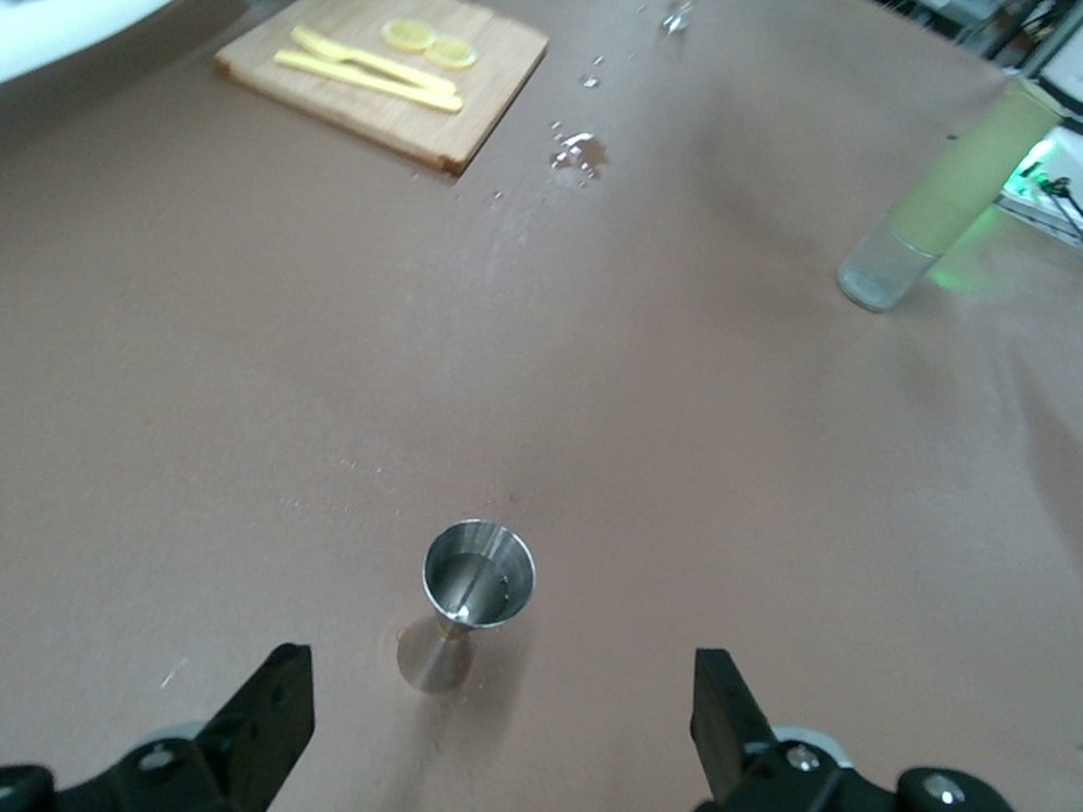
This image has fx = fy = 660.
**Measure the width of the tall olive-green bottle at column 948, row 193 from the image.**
0.064 m

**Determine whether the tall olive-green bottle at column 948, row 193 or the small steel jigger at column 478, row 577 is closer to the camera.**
the small steel jigger

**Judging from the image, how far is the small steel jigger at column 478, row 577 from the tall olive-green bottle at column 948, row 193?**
0.574 m

